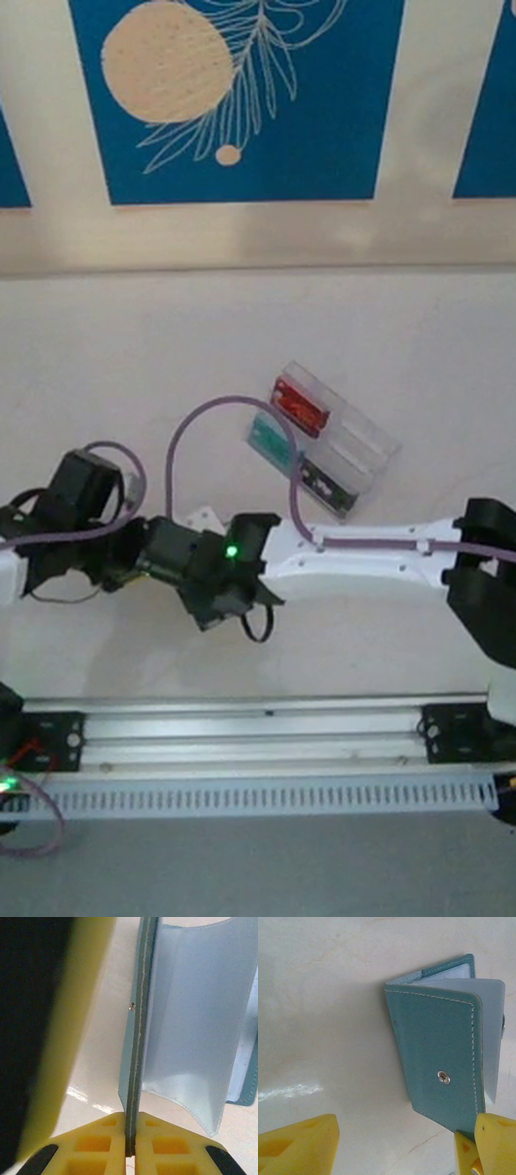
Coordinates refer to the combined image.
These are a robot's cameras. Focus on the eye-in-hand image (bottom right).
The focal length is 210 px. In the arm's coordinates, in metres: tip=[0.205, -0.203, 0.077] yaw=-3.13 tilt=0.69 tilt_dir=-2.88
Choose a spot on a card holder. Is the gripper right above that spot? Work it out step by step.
Card holder: pixel (438, 1051)
Where the gripper would land: (348, 1078)
Offset right in the picture ≈ 0.037 m
Offset up in the picture ≈ 0.022 m
Picture right, in the arm's axes = (cos(yaw), sin(yaw)) = (cos(-3.13), sin(-3.13)) = (-1.000, -0.012)
Picture up, in the arm's axes = (-sin(yaw), cos(yaw)) = (0.012, -1.000)
Move = offset right × picture right + offset up × picture up = 0.037 × (-1.000, -0.012) + 0.022 × (0.012, -1.000) = (-0.037, -0.022) m
Goal = tip + move = (0.205, -0.203) + (-0.037, -0.022) = (0.168, -0.225) m
Distance to move = √((-0.037)² + (-0.022)²) = 0.043 m
Lined up (within 0.02 m)? 0.043 ≥ 0.02, so no
